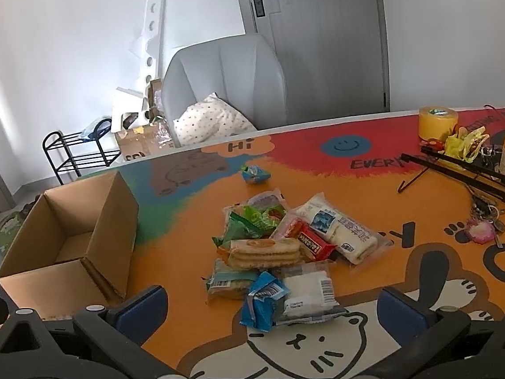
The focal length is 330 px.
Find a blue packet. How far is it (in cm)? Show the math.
Pixel: (266, 291)
Edges: (250, 327), (275, 278)
Size in the image = √((275 − 250)² + (327 − 278)²) = 55 px
Actual size ≈ 5.8 cm
Distance = focal length × actual size ÷ size in the image = 330 × 5.8 ÷ 55 = 34.8 cm
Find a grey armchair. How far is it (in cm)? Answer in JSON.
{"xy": [241, 69], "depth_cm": 116.8}
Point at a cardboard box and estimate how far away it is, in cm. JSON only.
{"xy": [40, 273], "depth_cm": 30.8}
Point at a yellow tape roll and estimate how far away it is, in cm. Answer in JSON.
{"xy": [438, 121], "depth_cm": 54.0}
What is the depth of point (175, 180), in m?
0.624
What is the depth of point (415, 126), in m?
0.633
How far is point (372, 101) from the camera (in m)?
2.110
